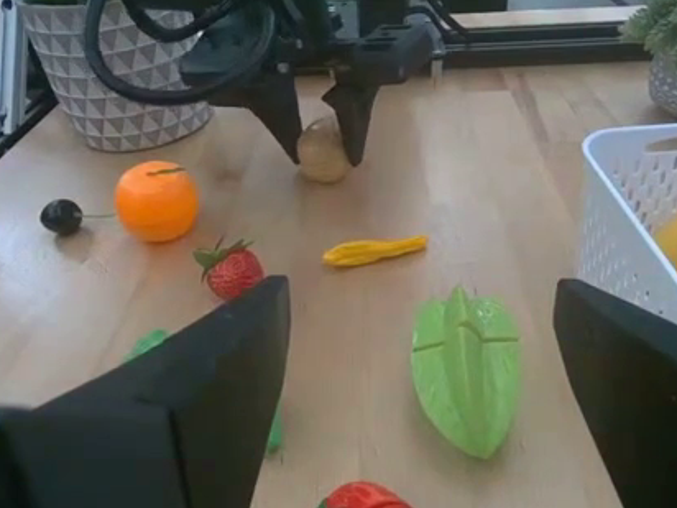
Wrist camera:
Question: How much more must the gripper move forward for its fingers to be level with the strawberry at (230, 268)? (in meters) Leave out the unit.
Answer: 0.178

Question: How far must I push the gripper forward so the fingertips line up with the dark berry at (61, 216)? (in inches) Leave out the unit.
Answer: 9.8

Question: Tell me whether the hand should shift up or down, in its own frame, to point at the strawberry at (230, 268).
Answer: down

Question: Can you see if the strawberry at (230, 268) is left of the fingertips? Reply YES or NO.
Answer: YES

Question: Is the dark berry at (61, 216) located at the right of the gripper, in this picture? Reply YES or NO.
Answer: NO

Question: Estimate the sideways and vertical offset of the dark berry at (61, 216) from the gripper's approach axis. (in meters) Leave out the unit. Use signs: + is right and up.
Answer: -0.224, -0.067

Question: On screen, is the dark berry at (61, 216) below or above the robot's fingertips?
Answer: above

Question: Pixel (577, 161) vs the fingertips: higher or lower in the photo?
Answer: higher

